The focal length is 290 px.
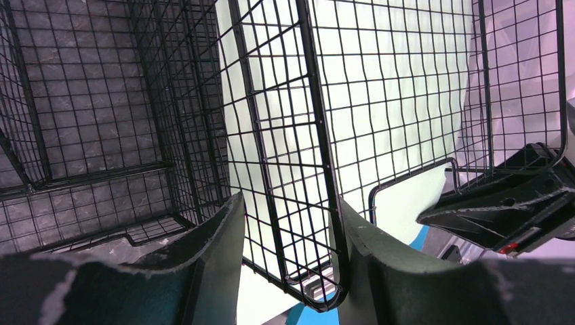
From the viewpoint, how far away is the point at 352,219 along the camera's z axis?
0.107 metres

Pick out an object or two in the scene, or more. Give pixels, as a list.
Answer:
- basket (319, 135)

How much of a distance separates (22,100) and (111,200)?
0.341 ft

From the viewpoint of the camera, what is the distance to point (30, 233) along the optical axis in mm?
238

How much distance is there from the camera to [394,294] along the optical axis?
0.054m

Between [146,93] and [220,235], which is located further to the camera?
[146,93]

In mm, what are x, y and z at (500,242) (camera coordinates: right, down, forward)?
(207, 78, 289)

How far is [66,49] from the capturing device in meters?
0.245

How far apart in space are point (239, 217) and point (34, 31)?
25.4cm

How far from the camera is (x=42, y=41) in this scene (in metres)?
0.237

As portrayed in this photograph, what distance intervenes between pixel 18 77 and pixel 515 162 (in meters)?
0.441

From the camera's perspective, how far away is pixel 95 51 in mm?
256

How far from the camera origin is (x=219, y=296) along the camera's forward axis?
86 mm

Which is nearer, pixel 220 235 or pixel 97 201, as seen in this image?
pixel 220 235

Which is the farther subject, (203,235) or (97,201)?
(97,201)

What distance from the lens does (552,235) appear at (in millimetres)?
260

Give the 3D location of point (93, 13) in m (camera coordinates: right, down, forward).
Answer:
(-0.174, -0.131, 0.254)

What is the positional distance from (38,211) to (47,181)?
0.026m
